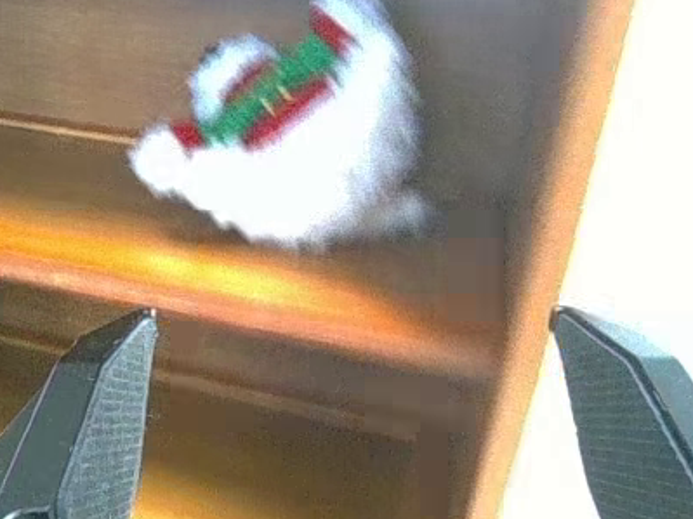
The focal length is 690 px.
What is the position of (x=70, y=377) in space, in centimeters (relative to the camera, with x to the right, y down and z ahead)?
(-3.6, 1.5, 8.7)

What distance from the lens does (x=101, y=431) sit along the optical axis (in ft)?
0.277

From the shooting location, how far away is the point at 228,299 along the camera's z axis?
272 millimetres

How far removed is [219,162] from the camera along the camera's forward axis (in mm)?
314

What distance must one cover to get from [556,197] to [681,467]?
0.140 m

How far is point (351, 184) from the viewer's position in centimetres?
31.0

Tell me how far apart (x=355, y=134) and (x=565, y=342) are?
0.208 meters

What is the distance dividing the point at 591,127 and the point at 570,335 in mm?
103

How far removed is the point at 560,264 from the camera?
0.729 feet

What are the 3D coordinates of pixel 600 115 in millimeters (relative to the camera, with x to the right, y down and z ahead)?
(70, -40, 196)

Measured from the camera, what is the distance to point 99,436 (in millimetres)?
83

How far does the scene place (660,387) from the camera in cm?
9.0

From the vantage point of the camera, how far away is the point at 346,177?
30.8 centimetres

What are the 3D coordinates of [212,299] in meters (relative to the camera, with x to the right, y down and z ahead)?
(-0.054, 0.016, 0.272)

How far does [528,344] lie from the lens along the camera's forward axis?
23.8 cm
